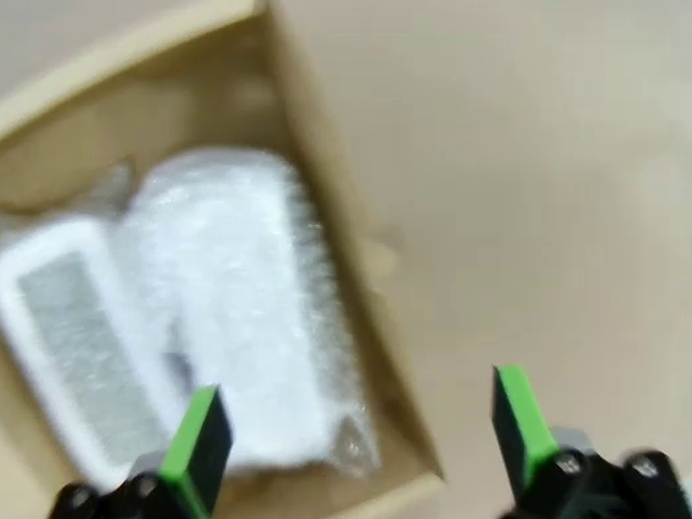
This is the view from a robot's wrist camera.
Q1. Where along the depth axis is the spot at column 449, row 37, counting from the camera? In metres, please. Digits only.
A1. 0.254

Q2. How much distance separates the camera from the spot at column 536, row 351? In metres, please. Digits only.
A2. 0.318

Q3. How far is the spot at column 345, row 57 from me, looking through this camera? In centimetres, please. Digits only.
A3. 24.8

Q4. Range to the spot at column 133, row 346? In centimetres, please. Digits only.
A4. 20.7

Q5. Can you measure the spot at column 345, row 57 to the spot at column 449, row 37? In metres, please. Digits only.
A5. 0.063

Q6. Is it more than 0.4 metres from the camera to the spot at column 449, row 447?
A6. No

